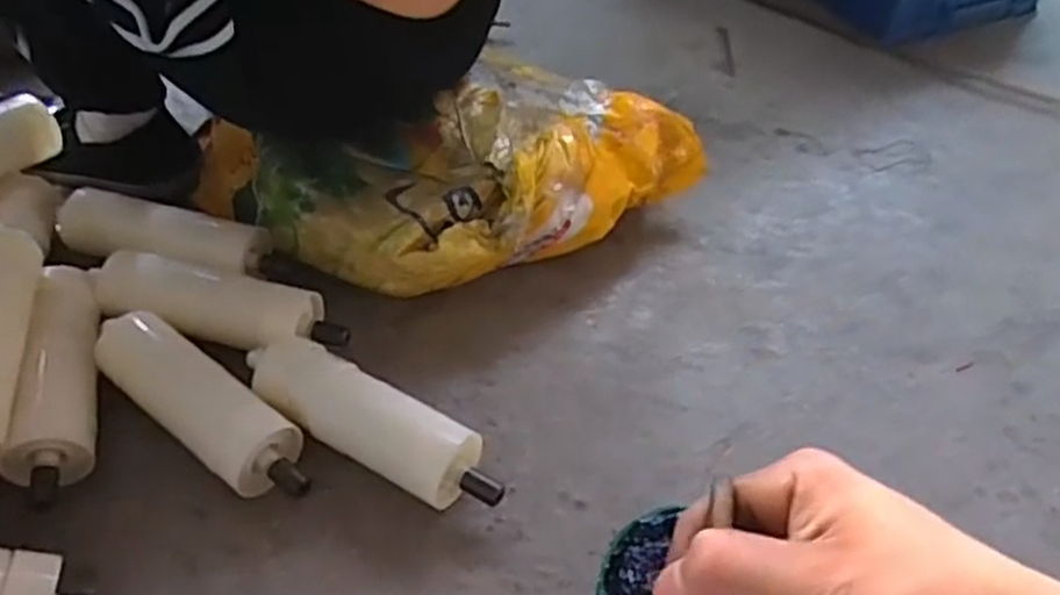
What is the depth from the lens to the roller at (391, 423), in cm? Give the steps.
Edge pixels: (250, 350), (502, 498)
Actual size across the line of sight ≈ 22.0 cm
Size in the image = sqrt((502 - 250)^2 + (498 - 350)^2) = 292 px
Focal length ≈ 850 px
Distance = focal length * actual size / size in the image = 850 * 22.0 / 292 = 64.0 cm
